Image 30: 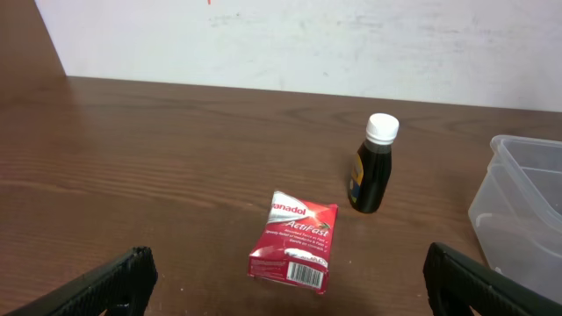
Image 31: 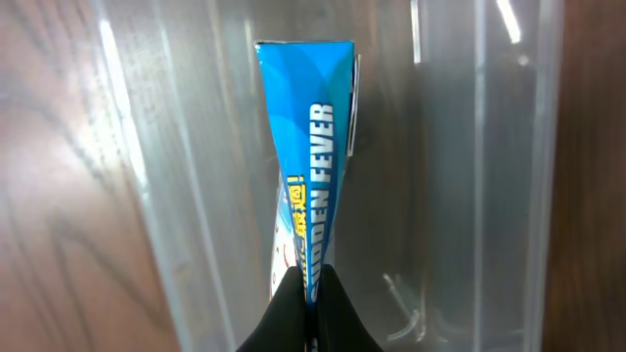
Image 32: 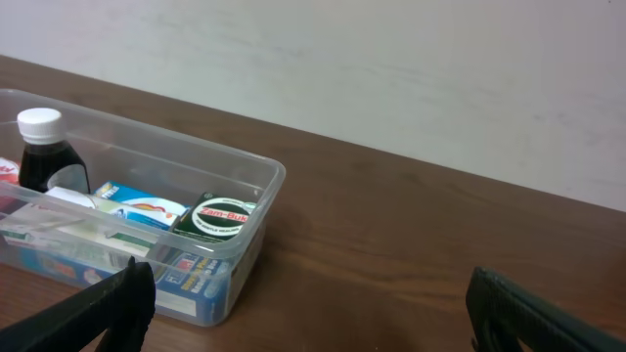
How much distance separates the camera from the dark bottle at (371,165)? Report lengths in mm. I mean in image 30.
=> It's 289 millimeters away.
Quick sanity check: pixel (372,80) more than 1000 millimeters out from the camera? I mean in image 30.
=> nope
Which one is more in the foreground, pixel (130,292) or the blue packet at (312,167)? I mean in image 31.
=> That would be the blue packet at (312,167).
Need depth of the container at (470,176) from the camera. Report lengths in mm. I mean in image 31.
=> About 202 millimeters.
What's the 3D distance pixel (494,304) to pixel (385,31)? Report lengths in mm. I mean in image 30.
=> Straight line: 525 millimeters.
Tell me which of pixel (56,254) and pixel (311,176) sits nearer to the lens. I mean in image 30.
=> Pixel (56,254) is the nearer one.
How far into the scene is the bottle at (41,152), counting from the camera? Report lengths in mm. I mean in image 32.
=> I'd say 278 millimeters.
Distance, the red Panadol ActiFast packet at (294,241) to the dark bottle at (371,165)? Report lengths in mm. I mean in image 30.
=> About 111 millimeters apart.
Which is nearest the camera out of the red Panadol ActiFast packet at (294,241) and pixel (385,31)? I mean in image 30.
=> It's the red Panadol ActiFast packet at (294,241).
